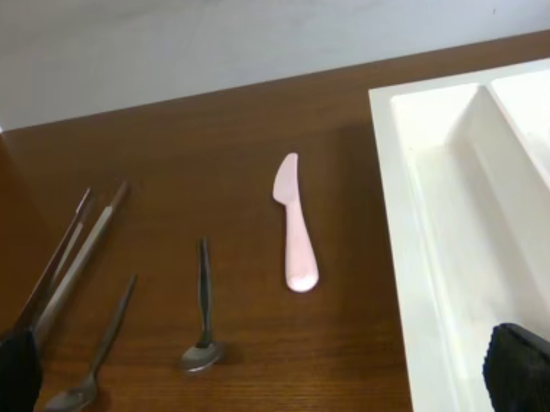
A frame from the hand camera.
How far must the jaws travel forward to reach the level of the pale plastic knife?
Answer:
Estimated 18.9cm.
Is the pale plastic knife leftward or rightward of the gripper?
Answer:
Right, judging by the image.
